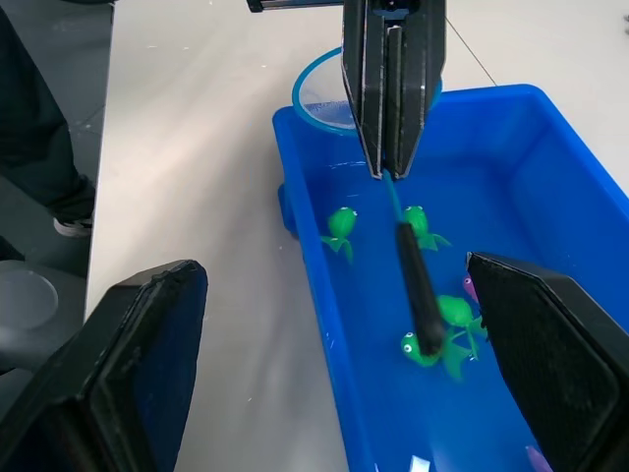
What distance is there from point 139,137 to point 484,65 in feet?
1.186

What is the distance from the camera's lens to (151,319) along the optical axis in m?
0.065

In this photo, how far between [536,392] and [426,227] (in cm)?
20.7

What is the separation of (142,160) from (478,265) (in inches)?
11.92

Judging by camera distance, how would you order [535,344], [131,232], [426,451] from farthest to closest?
1. [131,232]
2. [426,451]
3. [535,344]

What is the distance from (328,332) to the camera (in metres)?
0.181

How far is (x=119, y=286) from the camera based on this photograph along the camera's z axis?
7.4cm

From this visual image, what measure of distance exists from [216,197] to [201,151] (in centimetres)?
5.2

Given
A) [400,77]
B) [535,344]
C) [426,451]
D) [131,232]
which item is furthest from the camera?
[131,232]

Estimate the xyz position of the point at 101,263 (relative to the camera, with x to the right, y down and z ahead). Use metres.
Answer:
(-0.150, 0.021, 0.269)

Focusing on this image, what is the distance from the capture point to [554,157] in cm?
26.3

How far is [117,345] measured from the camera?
5.8 cm

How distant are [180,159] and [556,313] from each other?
31.1 centimetres

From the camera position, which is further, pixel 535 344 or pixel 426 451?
pixel 426 451

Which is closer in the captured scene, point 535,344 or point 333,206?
point 535,344

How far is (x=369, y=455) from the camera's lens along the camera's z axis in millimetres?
156

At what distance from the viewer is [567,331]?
63mm

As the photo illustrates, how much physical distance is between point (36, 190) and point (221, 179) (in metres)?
0.770

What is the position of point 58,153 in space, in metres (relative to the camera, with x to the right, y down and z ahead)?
(-0.556, -0.173, 0.825)

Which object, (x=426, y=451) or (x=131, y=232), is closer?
(x=426, y=451)

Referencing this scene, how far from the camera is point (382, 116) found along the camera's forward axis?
0.380 ft

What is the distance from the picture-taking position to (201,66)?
39.3 centimetres

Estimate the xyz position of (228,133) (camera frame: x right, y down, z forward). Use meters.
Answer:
(-0.076, -0.089, 0.341)
